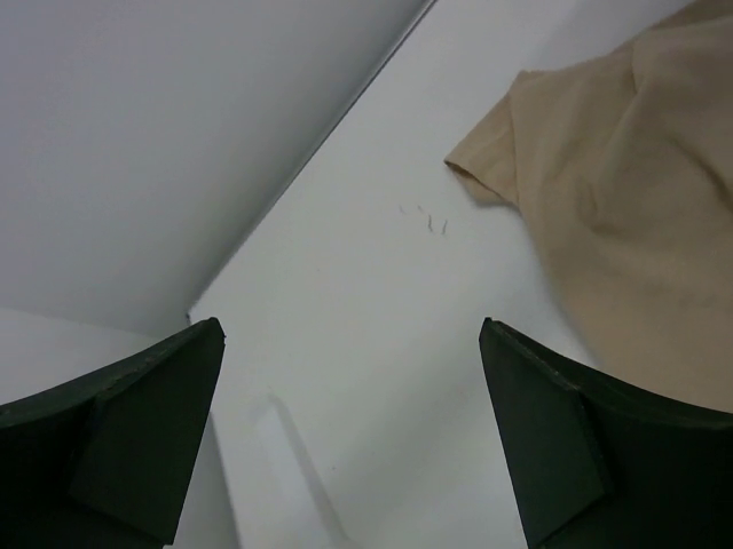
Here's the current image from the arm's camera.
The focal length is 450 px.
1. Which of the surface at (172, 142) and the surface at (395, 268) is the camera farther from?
The surface at (172, 142) lies farther out.
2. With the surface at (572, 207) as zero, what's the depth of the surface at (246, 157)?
That's about 28.4cm.
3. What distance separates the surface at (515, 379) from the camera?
11.5cm, roughly.
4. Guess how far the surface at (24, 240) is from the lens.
It's roughly 54.3cm from the lens.
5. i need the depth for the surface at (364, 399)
Looks like 39.4cm.
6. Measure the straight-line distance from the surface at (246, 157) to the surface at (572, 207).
Best guess: 42.2cm.
